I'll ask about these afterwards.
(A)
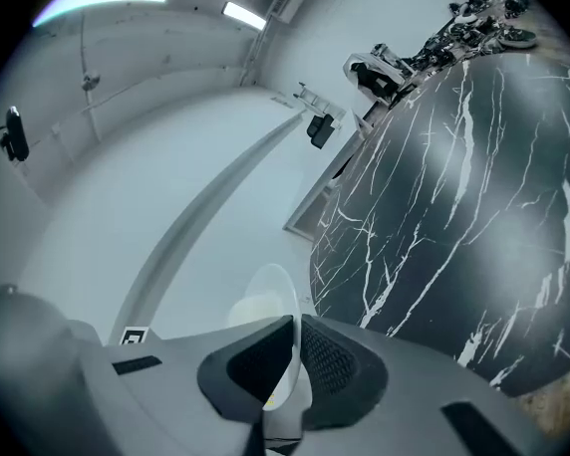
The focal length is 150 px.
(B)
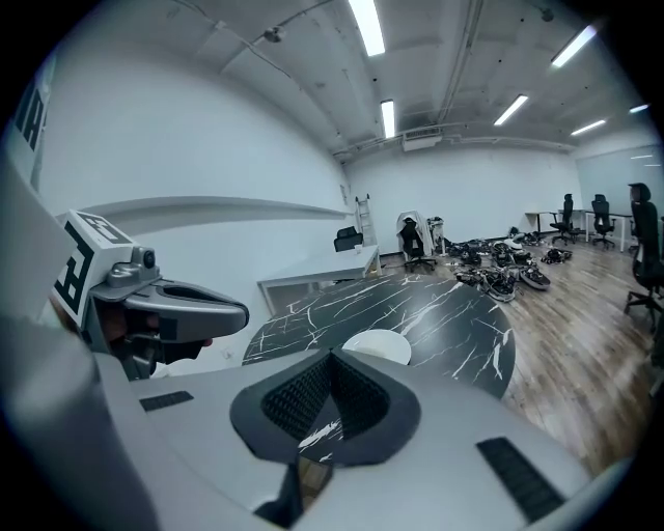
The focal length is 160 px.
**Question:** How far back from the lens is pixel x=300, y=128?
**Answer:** 7.1 feet.

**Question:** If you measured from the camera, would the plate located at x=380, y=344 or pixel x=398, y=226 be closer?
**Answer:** The plate located at x=380, y=344.

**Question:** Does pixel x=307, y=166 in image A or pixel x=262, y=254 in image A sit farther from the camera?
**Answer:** Pixel x=307, y=166 in image A.

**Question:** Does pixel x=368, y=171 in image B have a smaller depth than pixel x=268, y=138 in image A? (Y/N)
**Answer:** N.

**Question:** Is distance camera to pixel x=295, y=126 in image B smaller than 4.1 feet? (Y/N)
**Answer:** N.

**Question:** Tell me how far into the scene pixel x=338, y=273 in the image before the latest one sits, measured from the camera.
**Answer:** 1.1 feet.

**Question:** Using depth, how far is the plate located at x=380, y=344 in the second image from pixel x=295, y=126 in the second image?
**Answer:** 10.4 feet.

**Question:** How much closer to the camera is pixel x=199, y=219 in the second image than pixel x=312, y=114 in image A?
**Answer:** 8.5 feet.

